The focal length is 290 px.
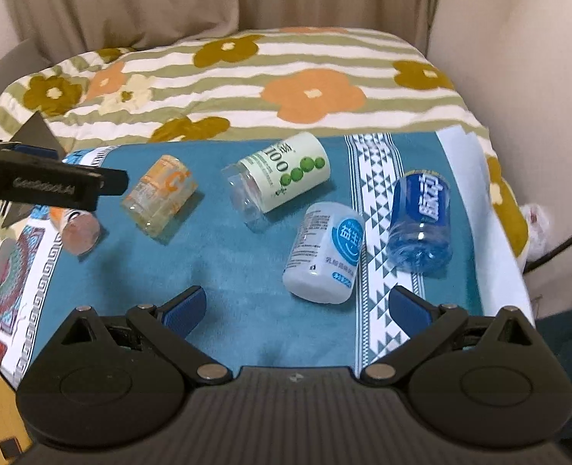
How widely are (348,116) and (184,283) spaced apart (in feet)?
1.92

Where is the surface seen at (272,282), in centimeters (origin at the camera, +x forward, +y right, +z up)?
(27.8, -1.3, -4.9)

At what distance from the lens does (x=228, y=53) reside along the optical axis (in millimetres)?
882

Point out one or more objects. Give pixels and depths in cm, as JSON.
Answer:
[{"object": "green-and-white cup", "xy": [279, 177], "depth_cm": 27.7}, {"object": "blue mat", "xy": [230, 253], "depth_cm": 29.8}, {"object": "small orange-capped cup", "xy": [78, 230], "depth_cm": 28.1}, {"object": "white cup", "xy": [325, 253], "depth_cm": 22.2}, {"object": "blue cup", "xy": [421, 223], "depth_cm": 23.1}, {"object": "flower-patterned striped blanket", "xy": [291, 81], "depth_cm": 77.1}]

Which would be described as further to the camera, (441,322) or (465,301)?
(465,301)

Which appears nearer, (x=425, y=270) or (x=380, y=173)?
(x=425, y=270)

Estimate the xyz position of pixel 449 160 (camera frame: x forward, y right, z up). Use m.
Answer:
(0.343, 0.227, 0.099)

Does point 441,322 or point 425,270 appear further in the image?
point 425,270

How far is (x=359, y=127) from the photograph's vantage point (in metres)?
0.65

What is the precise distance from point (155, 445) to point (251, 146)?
0.38m

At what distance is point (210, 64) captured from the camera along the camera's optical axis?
867mm

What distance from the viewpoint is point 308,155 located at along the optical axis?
285 millimetres

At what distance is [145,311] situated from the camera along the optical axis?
88mm

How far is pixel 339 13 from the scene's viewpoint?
1043 mm

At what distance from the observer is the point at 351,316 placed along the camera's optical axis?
0.26 metres

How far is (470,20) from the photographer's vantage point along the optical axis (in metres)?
0.66

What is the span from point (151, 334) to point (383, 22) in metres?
1.52

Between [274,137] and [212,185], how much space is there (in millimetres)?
357
